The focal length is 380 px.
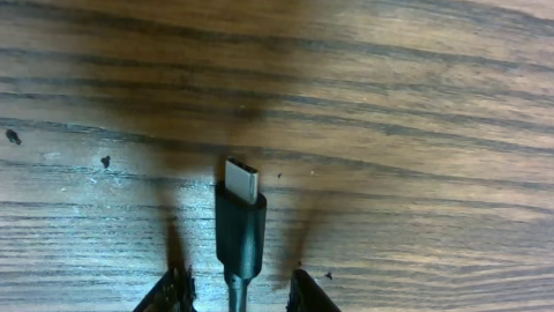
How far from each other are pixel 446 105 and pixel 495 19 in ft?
0.061

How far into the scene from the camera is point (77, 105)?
6.7cm

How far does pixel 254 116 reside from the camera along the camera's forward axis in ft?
0.247

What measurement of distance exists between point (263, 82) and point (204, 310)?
0.224ft

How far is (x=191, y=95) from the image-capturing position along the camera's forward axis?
0.070 meters

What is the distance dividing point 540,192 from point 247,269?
79 millimetres

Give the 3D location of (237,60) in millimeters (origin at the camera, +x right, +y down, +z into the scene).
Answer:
(-7, -18, 69)

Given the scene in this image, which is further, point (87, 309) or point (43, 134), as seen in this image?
point (87, 309)

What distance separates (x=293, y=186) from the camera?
87mm

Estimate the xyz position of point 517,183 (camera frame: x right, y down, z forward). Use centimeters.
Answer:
(6.0, 0.7, 10.0)

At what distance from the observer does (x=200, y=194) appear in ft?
0.272

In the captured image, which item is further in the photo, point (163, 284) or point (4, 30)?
point (163, 284)

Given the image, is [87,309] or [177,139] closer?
[177,139]

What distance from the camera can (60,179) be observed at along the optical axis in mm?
74

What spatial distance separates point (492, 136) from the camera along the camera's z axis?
9.0 cm

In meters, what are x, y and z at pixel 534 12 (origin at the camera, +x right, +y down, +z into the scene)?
(0.049, -0.028, 0.075)

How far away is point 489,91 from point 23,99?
93 mm

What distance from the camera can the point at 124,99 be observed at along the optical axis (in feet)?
0.223

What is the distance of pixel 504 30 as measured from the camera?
7.6cm

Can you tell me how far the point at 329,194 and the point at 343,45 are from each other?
3.5 cm

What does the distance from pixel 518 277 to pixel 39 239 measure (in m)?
0.136
